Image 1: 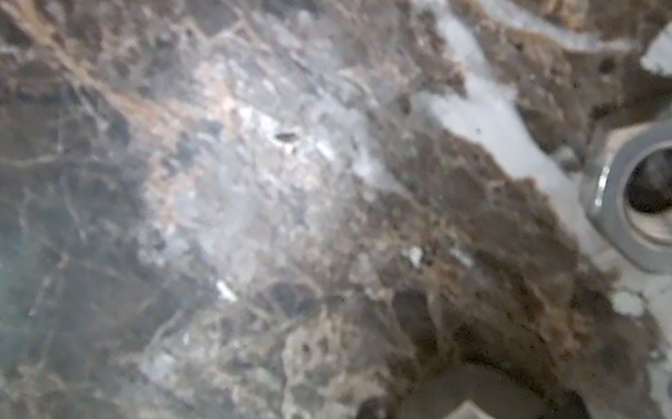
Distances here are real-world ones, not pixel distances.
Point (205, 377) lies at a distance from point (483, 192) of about 6 cm.
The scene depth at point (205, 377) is 12 cm.
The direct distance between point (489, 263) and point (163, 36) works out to 6 cm.
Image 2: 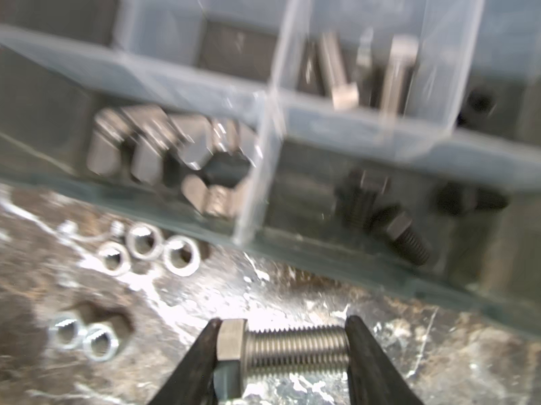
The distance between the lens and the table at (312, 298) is 15 cm.
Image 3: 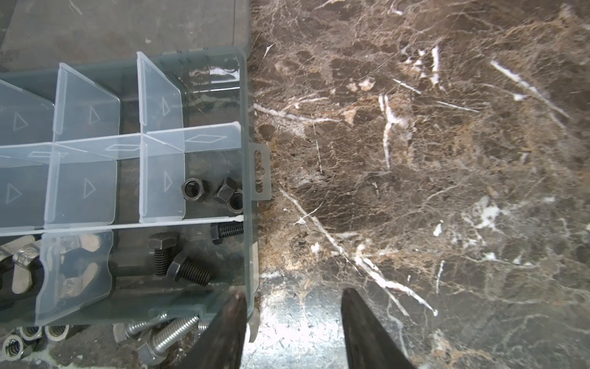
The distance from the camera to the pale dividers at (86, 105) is 19 cm.
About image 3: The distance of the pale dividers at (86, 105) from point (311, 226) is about 23 cm.
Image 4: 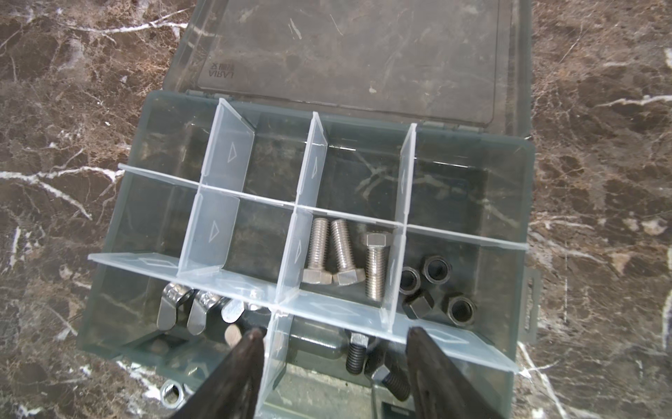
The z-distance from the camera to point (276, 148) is 23 cm.
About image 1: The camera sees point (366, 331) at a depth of 10 cm.
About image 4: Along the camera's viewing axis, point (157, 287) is 22 cm out.
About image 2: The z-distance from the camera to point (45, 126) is 18 cm.
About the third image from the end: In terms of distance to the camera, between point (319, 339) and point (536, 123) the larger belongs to point (536, 123).
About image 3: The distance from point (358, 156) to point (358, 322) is 15 cm.
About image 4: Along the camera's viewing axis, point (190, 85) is 25 cm out.
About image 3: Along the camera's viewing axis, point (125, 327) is 18 cm out.
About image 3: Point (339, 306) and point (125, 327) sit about 18 cm from each other.
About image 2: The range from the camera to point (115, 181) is 16 cm.
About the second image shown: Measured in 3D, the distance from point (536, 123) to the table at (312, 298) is 17 cm.
